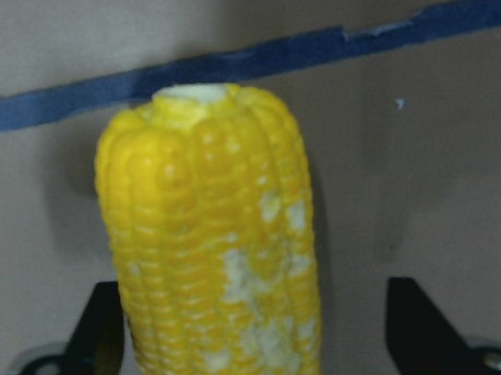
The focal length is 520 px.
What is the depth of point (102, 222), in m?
0.169
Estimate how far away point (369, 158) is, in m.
0.165
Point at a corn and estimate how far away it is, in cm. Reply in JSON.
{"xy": [209, 223], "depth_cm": 11.6}
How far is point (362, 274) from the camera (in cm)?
18.0
